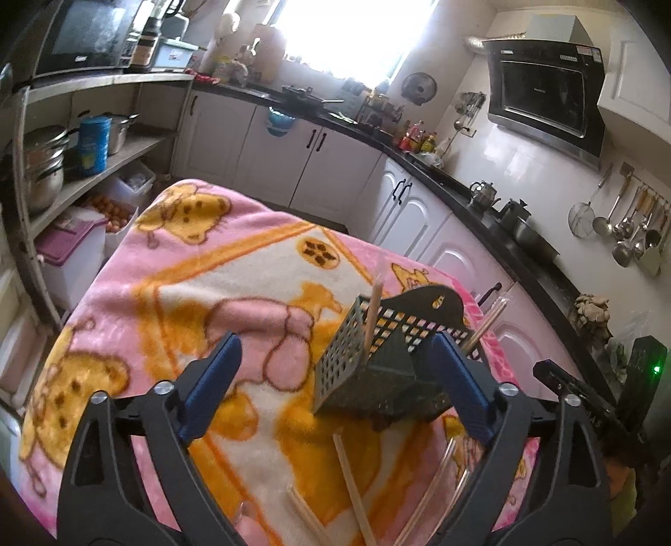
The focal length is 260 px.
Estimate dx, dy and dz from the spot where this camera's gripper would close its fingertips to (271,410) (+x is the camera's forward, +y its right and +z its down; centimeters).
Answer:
(10.3, -6.5, 11.2)

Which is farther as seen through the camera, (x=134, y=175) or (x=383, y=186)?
(x=383, y=186)

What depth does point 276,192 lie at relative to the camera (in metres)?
1.59

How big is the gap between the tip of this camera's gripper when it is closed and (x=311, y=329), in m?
0.22

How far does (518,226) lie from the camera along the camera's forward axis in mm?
896

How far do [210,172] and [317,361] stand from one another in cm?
151.7

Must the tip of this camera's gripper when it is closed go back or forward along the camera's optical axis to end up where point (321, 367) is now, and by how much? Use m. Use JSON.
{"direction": "forward", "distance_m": 0.151}

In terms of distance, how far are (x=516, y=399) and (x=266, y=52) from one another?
6.975 feet

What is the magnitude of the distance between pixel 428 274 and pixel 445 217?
1.237 ft

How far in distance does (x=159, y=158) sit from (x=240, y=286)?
1427 mm

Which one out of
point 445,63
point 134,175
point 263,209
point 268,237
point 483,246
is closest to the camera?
point 268,237

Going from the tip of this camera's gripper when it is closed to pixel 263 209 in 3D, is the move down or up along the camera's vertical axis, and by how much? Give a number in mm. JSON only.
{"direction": "up", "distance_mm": 161}

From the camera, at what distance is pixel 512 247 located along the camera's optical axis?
2.258ft

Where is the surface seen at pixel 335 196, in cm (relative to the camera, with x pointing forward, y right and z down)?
(165.9, 0.5, -47.0)

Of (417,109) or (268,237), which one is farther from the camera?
(417,109)

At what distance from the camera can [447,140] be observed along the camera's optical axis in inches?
63.07

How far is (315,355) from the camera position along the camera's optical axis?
1.037 ft

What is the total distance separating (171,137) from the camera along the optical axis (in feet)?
3.69

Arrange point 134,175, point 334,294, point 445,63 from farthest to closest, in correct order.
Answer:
point 445,63
point 134,175
point 334,294

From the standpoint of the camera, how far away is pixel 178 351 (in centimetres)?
23.3

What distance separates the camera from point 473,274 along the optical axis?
736 millimetres

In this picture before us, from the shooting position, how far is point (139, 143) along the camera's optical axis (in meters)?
0.87

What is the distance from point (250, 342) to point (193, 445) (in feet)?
0.47

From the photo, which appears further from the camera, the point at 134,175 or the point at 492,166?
the point at 492,166

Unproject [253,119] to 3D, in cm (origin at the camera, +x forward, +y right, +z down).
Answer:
(125.4, -46.7, -85.2)

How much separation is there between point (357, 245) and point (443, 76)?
2055mm

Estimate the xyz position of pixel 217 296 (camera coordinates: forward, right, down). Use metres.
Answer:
(0.309, -0.151, 0.036)
